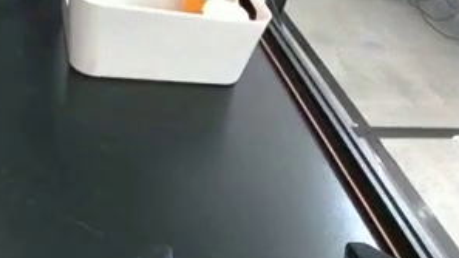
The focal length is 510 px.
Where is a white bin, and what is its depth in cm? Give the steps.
Position in the image: (155, 19)
Opposite edges: (65, 0), (259, 37)
Apparent span = sqrt((259 - 65)^2 + (37 - 0)^2) = 197 px
Real span ≈ 18.2 cm
Distance = focal length * real span / apparent span = 510 * 18.2 / 197 = 47.1 cm
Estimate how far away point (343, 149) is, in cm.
50.3
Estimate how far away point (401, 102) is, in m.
2.41
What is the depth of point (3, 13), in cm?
51.5
